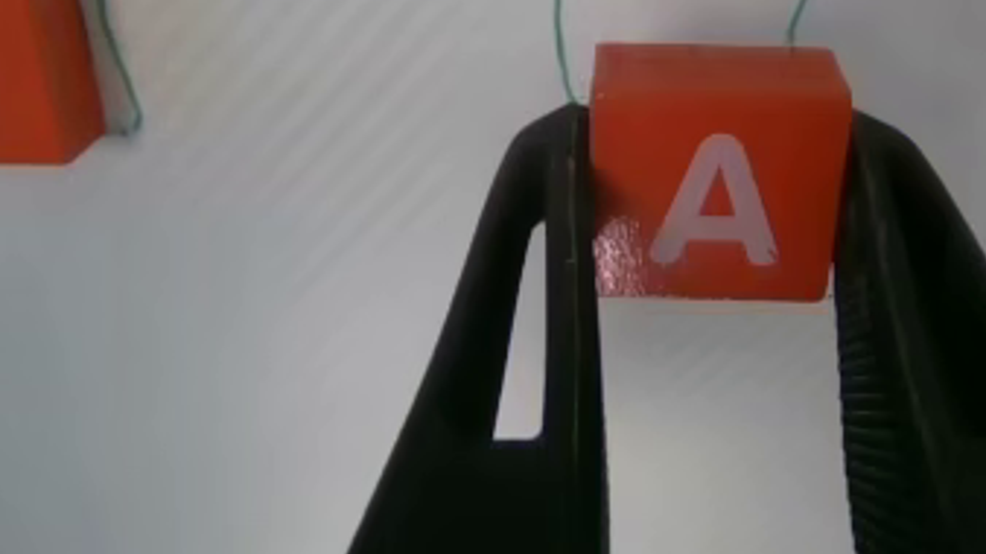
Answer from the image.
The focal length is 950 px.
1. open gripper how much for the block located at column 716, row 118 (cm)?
2.9
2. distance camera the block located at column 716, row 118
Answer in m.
0.106
